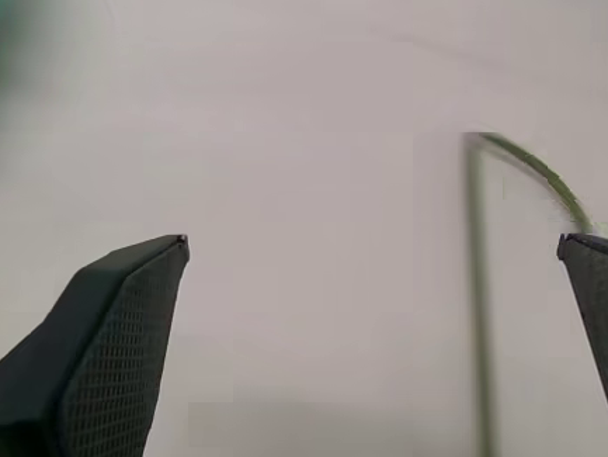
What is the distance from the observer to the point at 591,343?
93mm

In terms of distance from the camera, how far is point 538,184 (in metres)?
0.24

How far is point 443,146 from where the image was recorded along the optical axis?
0.24 m

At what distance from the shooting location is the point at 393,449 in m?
0.16

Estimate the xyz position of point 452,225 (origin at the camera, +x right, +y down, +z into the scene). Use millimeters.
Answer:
(58, -1, 216)

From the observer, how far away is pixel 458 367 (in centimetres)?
17.9

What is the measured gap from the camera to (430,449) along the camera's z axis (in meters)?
0.16

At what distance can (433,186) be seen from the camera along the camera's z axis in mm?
226

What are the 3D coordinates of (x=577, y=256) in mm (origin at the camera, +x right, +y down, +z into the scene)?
(49, 5, 98)

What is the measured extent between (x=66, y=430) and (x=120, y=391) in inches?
0.48

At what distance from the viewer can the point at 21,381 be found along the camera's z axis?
0.203 feet

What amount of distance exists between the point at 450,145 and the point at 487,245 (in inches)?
2.07

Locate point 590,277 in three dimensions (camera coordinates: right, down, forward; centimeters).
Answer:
(4.9, 0.8, 9.3)

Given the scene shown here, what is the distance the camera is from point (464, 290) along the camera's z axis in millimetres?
198
